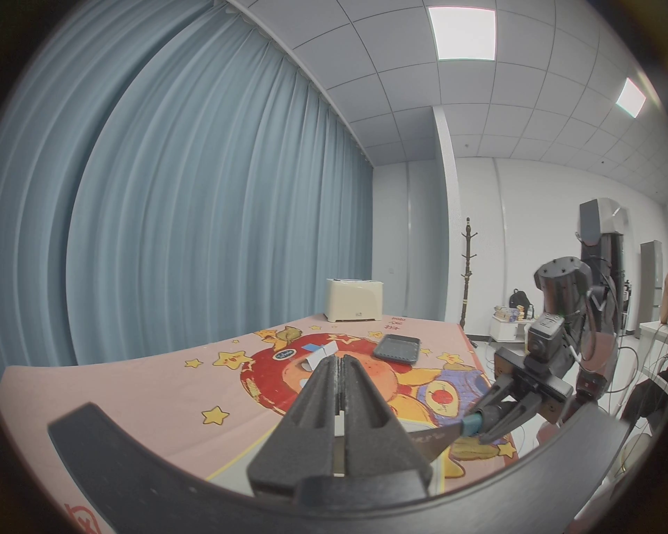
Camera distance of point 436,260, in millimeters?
2522 millimeters
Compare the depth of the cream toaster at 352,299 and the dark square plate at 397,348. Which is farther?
The cream toaster
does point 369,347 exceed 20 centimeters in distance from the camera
Yes
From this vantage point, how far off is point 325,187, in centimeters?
172.1 centimeters
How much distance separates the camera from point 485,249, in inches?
82.5 inches
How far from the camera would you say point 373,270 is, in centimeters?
301.2 centimeters
